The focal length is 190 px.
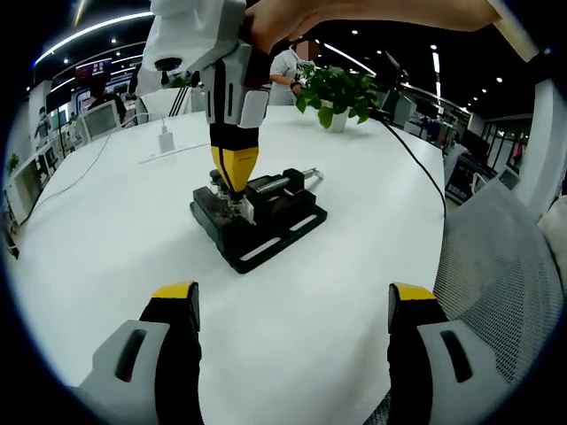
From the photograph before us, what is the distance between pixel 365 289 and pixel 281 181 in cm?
17.5

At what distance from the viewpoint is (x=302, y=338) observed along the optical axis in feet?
0.43

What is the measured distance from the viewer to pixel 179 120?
0.71m

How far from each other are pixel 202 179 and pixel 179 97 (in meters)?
0.97

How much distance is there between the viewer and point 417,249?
23.4 cm

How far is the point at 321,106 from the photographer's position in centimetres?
67.0

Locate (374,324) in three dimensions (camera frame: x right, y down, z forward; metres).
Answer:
(0.082, 0.114, 0.144)

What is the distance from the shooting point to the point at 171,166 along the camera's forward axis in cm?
34.0

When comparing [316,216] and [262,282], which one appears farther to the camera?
[316,216]

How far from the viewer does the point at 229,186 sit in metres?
0.18

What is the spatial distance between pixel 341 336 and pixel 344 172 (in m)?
0.35

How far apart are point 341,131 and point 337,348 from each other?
0.81m

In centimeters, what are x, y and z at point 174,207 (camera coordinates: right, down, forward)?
(-17.1, 0.0, 23.9)

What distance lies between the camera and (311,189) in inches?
12.97

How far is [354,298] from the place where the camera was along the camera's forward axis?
0.17 meters

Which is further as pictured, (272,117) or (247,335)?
(272,117)

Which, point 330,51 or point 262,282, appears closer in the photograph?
point 262,282
